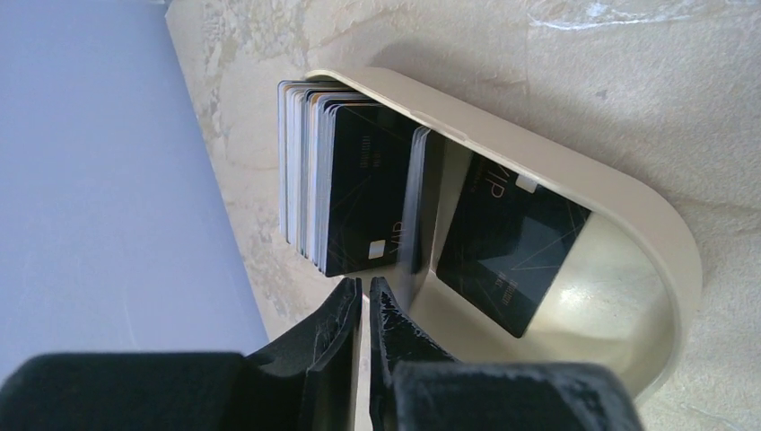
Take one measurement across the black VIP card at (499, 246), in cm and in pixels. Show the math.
Actual size ≈ 5.4 cm
Edges: (452, 222), (555, 275)
Size in pixels = √((555 − 452)² + (275 − 222)²) = 116 px
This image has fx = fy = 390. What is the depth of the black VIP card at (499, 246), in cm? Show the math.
Depth = focal length × actual size ÷ size in pixels = 390 × 5.4 ÷ 116 = 18.2 cm
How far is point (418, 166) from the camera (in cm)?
17.5
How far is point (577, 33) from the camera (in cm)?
13.3
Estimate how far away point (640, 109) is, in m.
0.126
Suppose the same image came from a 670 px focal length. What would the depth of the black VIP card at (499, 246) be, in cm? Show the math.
Depth = focal length × actual size ÷ size in pixels = 670 × 5.4 ÷ 116 = 31.2 cm
